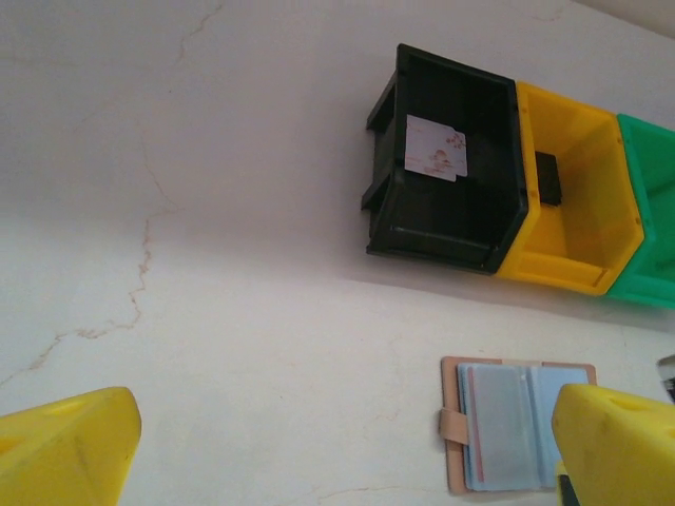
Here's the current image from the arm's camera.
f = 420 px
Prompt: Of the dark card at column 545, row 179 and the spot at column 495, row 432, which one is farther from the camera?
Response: The dark card at column 545, row 179

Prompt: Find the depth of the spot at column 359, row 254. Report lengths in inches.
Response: About 14 inches

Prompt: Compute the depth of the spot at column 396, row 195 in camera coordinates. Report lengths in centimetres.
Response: About 31 centimetres

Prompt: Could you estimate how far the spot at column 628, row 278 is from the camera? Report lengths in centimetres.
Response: About 38 centimetres

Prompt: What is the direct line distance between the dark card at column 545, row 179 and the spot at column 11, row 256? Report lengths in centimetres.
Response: About 49 centimetres

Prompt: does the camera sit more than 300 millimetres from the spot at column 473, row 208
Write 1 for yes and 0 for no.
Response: 1

